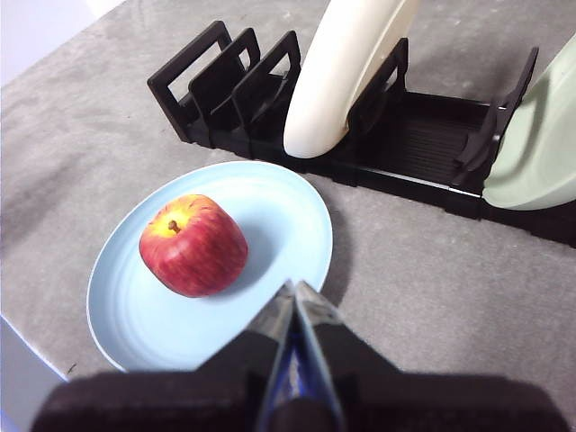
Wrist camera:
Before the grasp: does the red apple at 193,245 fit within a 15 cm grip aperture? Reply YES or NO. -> YES.
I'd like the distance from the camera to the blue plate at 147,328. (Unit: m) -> 0.308 m.
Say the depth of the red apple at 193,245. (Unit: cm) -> 25.7 cm.
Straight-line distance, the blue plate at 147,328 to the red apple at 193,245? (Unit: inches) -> 3.8 in.
